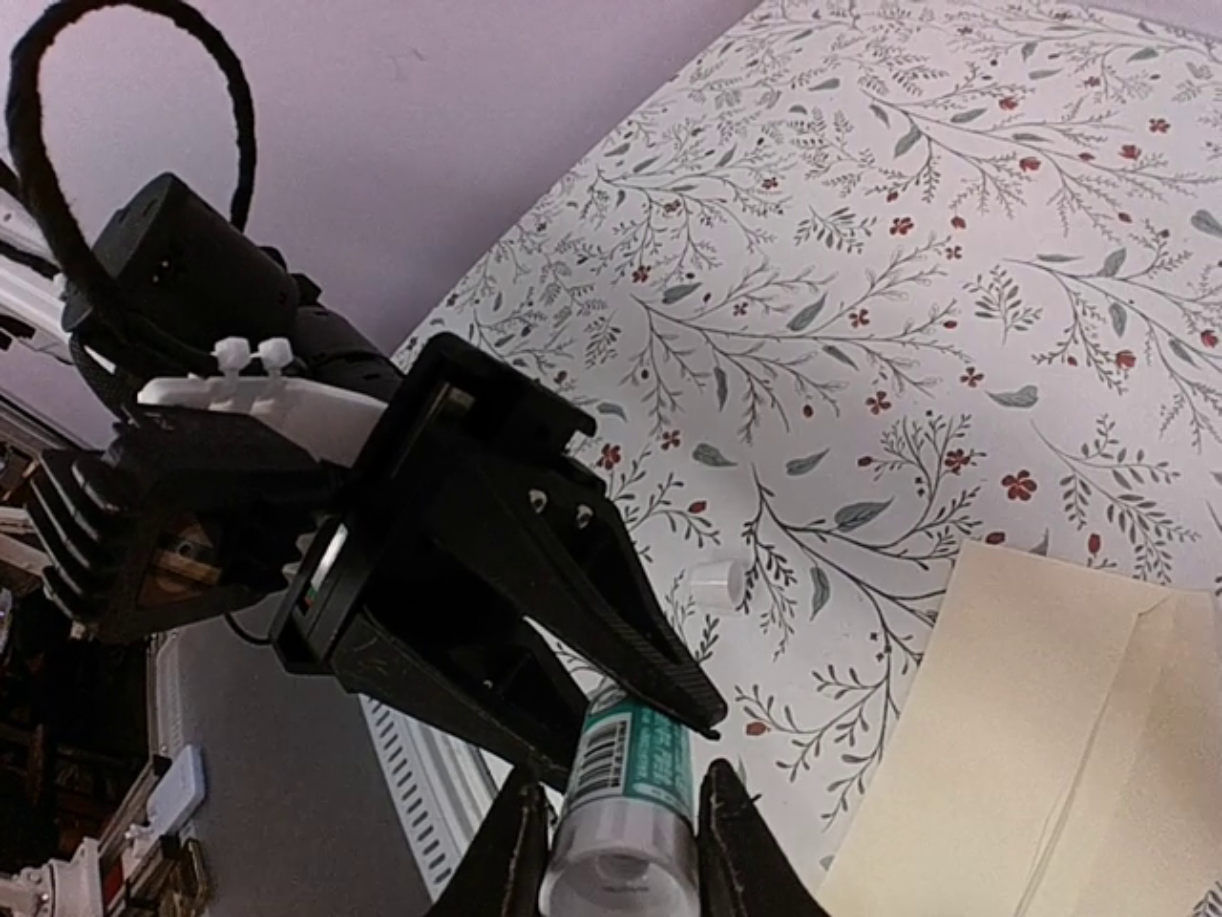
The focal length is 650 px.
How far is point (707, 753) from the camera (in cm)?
30.3
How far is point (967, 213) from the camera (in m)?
0.357
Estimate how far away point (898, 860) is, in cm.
22.6
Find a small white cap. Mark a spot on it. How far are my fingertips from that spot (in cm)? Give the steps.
Where the fingertips would meet: pixel (622, 788), depth: about 9.3 cm
Small white cap: pixel (718, 583), depth: about 34.2 cm
Forward = object depth - fingertip depth = 34.2 - 9.3 = 24.9 cm
Right of the fingertips: about 5.5 cm
Down from the fingertips: about 1.6 cm
Distance = sqrt(forward^2 + right^2 + down^2) = sqrt(24.9^2 + 5.5^2 + 1.6^2) = 25.6 cm
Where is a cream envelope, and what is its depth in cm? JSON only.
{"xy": [1007, 788], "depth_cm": 21.5}
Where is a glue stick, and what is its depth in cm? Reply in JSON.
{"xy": [625, 839], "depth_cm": 7.1}
